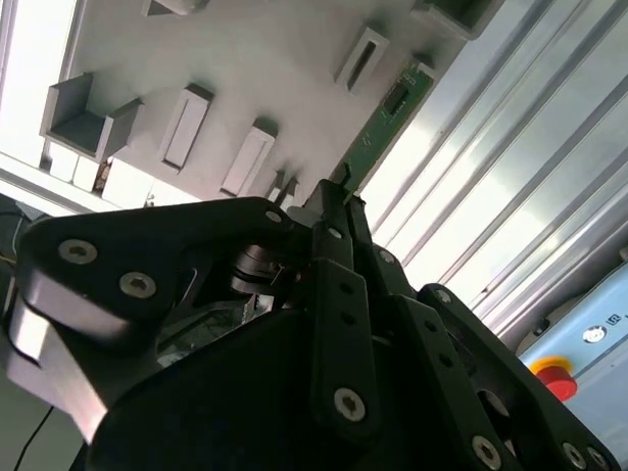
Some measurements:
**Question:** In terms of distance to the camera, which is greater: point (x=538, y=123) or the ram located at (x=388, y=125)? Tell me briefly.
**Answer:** Looks like point (x=538, y=123).

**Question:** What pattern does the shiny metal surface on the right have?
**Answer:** Long parallel grooves

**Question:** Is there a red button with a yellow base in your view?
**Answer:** Yes, a red button with a yellow base is at the right.

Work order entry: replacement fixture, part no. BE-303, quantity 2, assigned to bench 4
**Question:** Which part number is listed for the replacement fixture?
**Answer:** The part number listed is BE-303.

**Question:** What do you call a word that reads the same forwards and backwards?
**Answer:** It is called a palindrome.

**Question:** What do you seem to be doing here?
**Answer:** Handling a green circuit board

